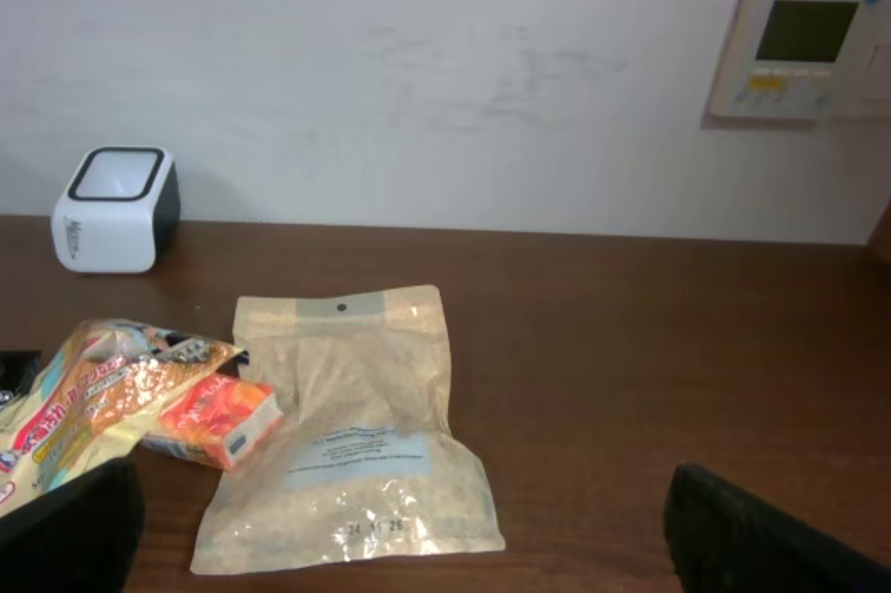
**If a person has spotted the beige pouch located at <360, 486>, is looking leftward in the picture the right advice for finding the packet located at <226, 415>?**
yes

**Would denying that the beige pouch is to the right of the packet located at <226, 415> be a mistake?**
yes

